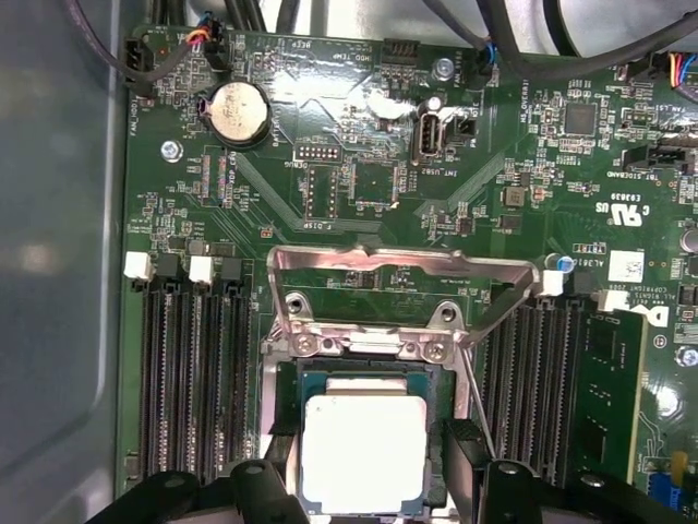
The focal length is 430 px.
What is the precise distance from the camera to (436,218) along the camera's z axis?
158 millimetres

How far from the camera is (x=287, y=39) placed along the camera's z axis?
6.04 inches

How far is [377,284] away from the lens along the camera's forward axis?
159 millimetres

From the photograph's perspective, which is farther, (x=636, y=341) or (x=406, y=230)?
(x=406, y=230)

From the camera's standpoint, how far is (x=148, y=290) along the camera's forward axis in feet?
0.480

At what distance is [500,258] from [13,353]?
153mm

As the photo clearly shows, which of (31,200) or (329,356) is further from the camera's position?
(329,356)

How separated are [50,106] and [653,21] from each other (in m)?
0.218

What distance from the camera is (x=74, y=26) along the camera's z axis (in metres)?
0.125

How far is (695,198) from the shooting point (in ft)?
0.529

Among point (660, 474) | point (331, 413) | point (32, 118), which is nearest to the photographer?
point (32, 118)

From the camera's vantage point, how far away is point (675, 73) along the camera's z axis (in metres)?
0.141

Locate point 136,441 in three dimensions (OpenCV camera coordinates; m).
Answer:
(-0.078, 0.064, 0.157)

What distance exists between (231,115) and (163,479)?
113 mm

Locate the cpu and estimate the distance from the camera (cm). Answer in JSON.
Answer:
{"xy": [362, 452], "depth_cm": 14.5}

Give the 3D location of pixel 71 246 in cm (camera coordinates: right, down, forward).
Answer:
(-8.5, -0.6, 13.0)

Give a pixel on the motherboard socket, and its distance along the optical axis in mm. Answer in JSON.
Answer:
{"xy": [286, 405], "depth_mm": 157}

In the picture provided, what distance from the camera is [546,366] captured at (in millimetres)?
158

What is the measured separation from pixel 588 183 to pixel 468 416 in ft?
0.320
